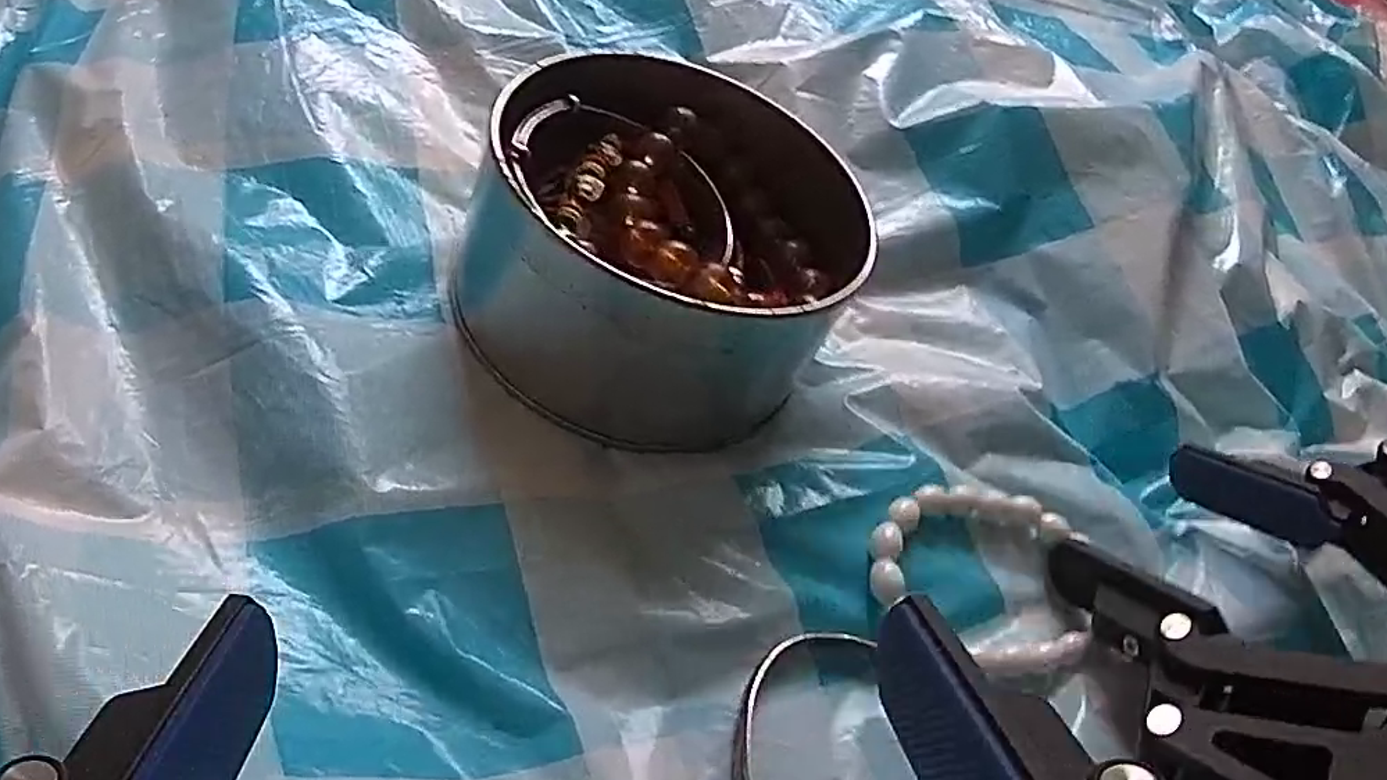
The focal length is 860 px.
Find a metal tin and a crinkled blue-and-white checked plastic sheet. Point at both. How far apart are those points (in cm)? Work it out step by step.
Metal tin: pixel (635, 367), depth ~ 18.4 cm
Crinkled blue-and-white checked plastic sheet: pixel (3, 317), depth ~ 17.6 cm
Gap in the image plane ~ 15.3 cm
Depth gap = 18.4 - 17.6 = 0.8 cm
Distance = sqrt(gap in the image plane**2 + depth gap**2) = sqrt(15.3**2 + 0.8**2) = 15.3 cm
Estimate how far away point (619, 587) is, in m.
0.175
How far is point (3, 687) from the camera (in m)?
0.121
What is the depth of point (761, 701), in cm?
16.5
